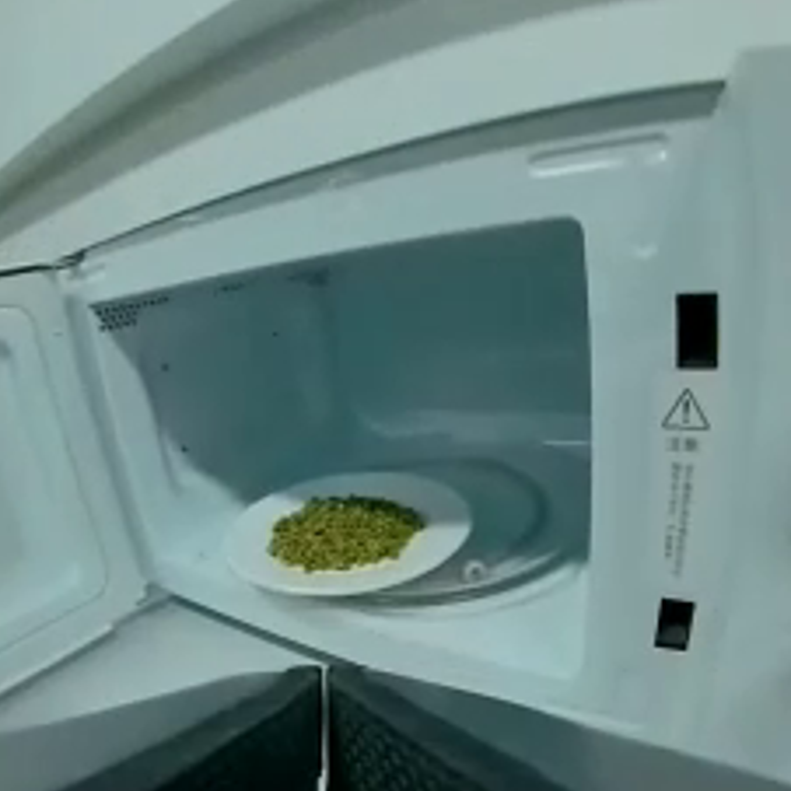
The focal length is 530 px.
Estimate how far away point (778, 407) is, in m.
0.102
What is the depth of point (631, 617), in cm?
16.9
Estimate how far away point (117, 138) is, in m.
1.321
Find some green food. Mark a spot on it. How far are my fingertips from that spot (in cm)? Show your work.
Where the fingertips would meet: pixel (298, 647), depth: about 10.7 cm
Green food: pixel (344, 530), depth: about 31.9 cm
Ahead = object depth - fingertip depth = 31.9 - 10.7 = 21.2 cm
Right of the fingertips: about 1.5 cm
Down from the fingertips: about 2.8 cm
Straight-line distance = sqrt(ahead^2 + right^2 + down^2) = sqrt(21.2^2 + 1.5^2 + 2.8^2) = 21.4 cm
